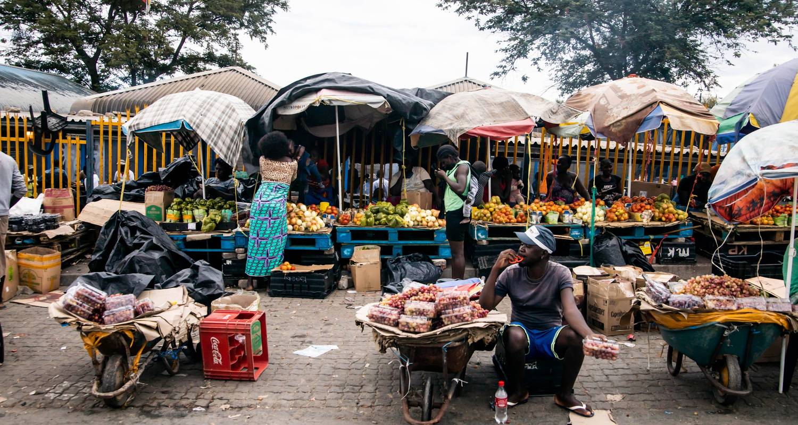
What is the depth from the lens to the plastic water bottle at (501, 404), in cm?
414.5
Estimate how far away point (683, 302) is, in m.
4.51
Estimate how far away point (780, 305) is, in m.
4.42
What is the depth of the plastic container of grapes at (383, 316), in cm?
417.2
